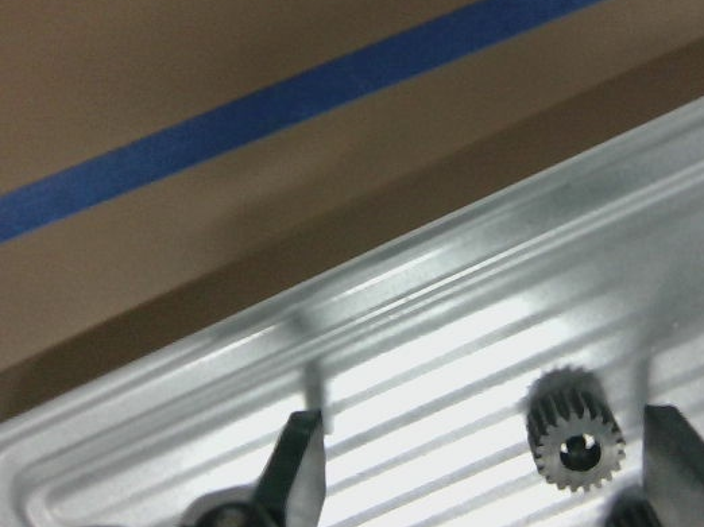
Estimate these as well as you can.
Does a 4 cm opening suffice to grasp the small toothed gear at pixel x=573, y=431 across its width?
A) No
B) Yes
B)
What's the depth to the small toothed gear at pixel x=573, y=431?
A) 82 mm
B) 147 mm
B)
